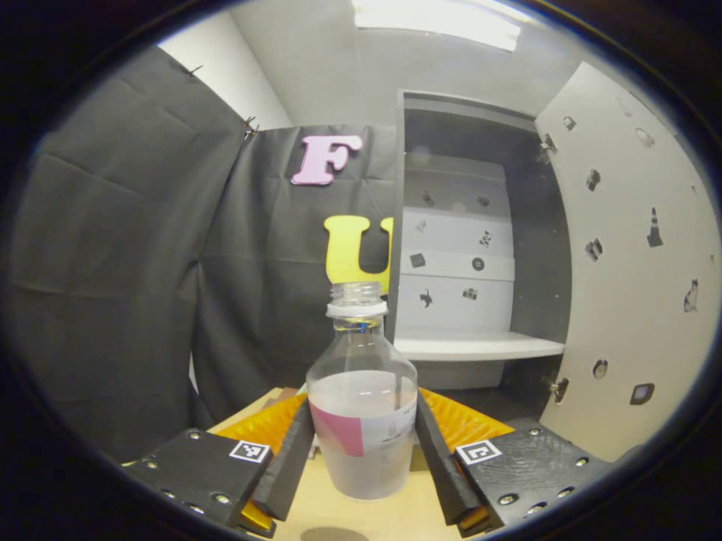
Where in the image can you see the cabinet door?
(637, 263)

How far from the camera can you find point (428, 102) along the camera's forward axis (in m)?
0.43

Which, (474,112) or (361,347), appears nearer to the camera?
(361,347)

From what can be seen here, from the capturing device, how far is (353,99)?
1847 mm

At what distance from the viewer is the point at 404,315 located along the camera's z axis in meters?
0.64

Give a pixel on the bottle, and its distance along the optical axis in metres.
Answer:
(362, 421), 0.092 metres

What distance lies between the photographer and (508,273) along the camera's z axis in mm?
610

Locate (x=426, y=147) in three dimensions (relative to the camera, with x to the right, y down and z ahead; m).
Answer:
(0.206, -0.444, 0.651)

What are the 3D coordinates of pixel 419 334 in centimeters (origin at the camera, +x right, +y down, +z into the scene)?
(13.5, 16.9, 52.8)

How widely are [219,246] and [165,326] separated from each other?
16.47 inches

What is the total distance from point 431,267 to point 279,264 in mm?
528

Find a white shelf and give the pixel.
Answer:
[480,345]

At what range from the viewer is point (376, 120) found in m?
2.18

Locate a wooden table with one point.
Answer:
(366,518)

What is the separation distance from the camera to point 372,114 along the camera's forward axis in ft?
6.82

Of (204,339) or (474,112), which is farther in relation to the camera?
(204,339)

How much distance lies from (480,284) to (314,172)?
2.624ft

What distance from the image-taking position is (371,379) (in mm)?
103

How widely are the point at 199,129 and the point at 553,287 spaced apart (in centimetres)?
137.2

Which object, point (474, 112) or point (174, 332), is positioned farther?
point (174, 332)

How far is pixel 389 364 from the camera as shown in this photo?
0.11 m
